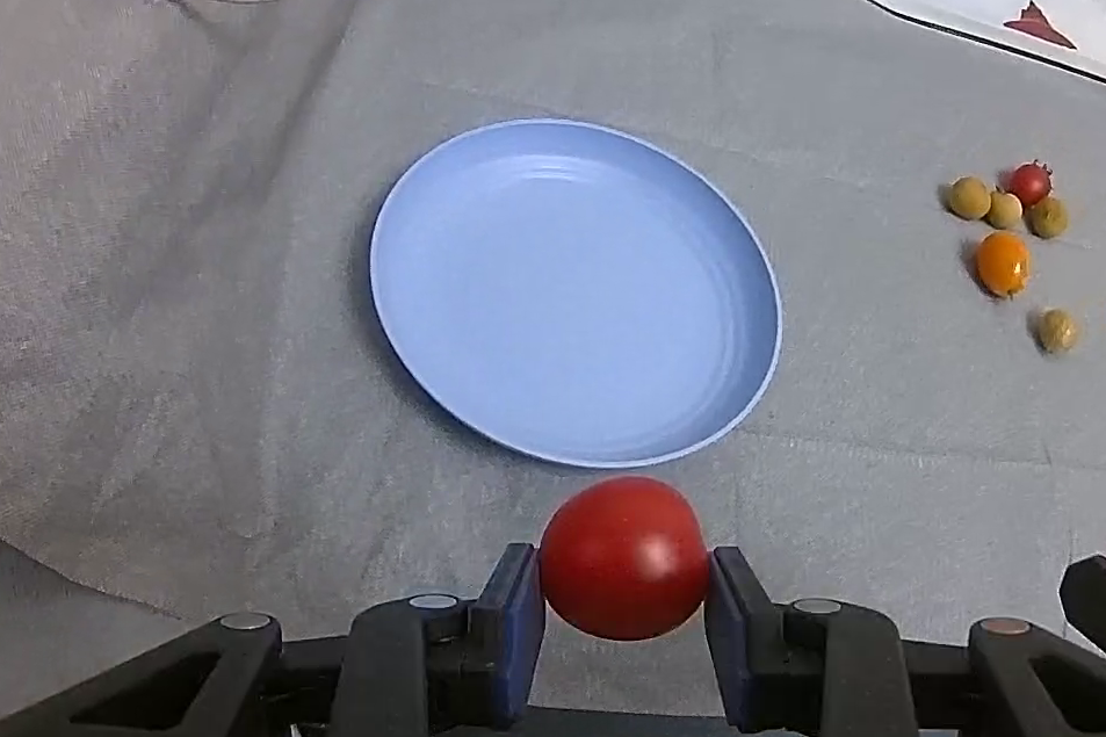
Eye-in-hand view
1. Which one is less deep in the scene, the red cherry tomato at pixel (x=624, y=568) or the blue plate at pixel (x=566, y=286)?
Between the blue plate at pixel (x=566, y=286) and the red cherry tomato at pixel (x=624, y=568), the nearer to the camera turns out to be the red cherry tomato.
2. Wider than 10 cm? I mean the blue plate at pixel (x=566, y=286). (yes/no)
Yes.
